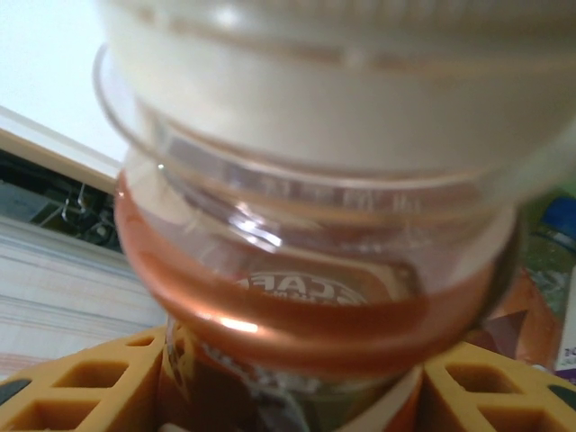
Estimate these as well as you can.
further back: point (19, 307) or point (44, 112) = point (19, 307)
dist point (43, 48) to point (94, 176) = 290 mm
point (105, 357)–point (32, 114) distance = 592 mm
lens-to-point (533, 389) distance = 62 mm
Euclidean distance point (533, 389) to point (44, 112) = 630 mm
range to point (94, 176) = 658 mm
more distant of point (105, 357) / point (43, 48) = point (43, 48)
